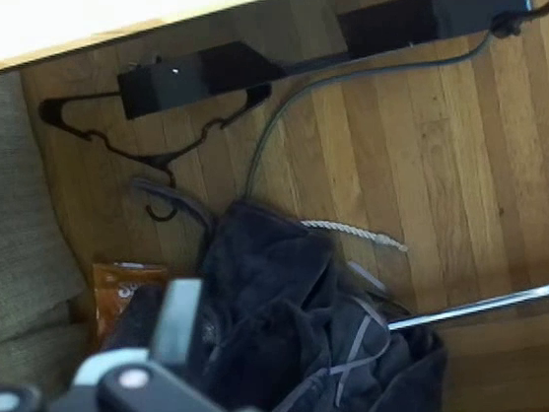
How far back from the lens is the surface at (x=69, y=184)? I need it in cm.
131.2 cm
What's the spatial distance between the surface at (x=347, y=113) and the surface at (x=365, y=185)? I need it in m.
0.126 m
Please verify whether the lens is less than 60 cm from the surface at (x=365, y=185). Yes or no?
no
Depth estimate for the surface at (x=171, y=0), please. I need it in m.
0.496 m
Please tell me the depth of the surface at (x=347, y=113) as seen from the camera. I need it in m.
1.234 m
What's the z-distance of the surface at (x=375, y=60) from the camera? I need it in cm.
121.8 cm
